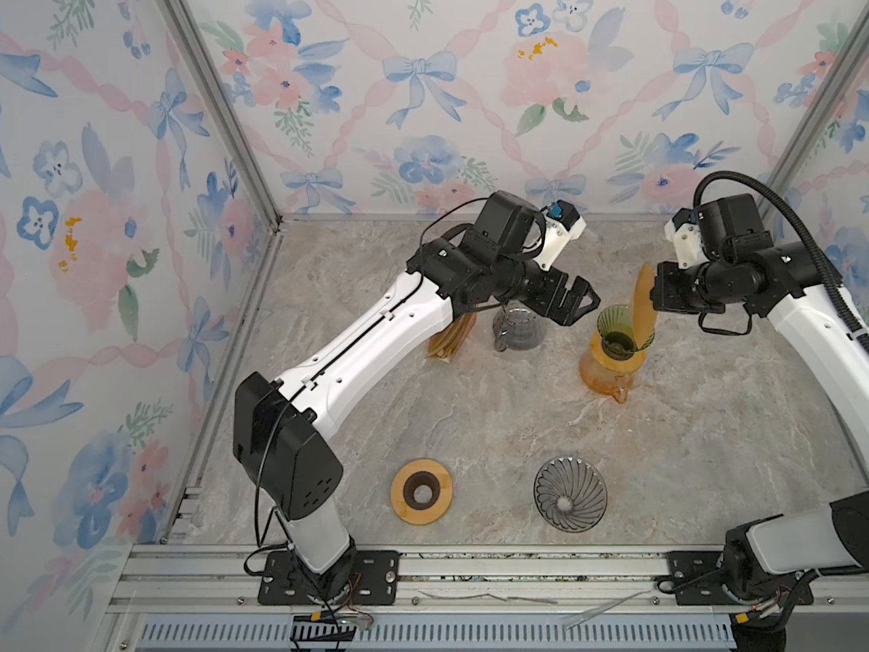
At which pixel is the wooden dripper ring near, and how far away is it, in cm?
(422, 491), 83.6 cm
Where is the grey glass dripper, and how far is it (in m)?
(570, 494), 0.814 m
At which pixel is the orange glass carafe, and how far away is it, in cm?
(607, 376), 88.2 cm
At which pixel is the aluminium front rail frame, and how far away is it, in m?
(450, 599), 0.741 m
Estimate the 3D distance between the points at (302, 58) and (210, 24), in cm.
16.2
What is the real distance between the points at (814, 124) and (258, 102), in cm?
114.8
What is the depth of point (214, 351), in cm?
102.6
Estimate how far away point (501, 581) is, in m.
0.77
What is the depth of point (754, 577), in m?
0.66
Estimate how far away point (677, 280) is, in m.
0.70
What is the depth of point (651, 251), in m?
1.19
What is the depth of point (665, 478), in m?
0.86
